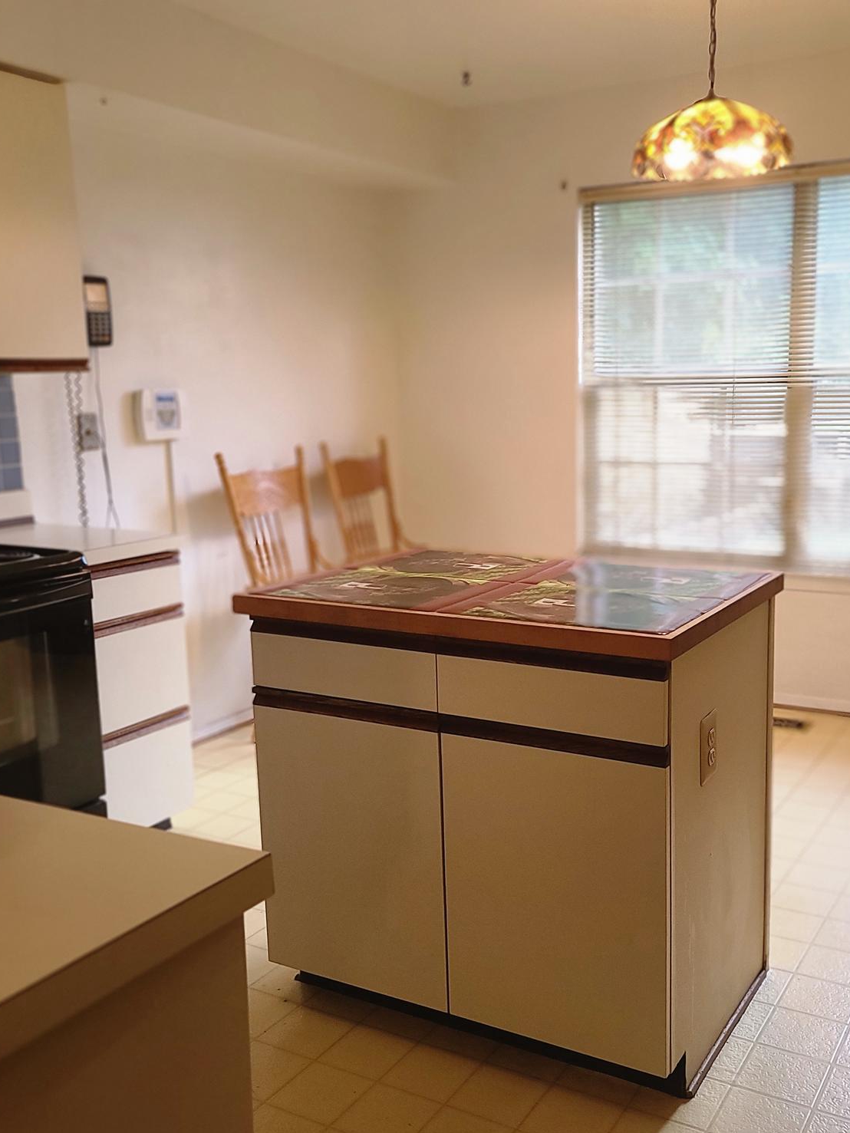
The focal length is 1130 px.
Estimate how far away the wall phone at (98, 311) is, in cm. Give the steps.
Edges: (94, 276), (101, 347)
Real size parallel to the image plane ≈ 23.2 cm
Size in pixels = sqrt((101 - 94)^2 + (347 - 276)^2) = 71 px
Distance from the camera = focal length * real size / size in pixels = 1130 * 23.2 / 71 = 369.2 cm
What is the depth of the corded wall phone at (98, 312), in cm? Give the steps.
Edges: (95, 276), (100, 347)
Real size parallel to the image plane ≈ 23.1 cm
Size in pixels = sqrt((100 - 95)^2 + (347 - 276)^2) = 71 px
Distance from the camera = focal length * real size / size in pixels = 1130 * 23.1 / 71 = 367.6 cm
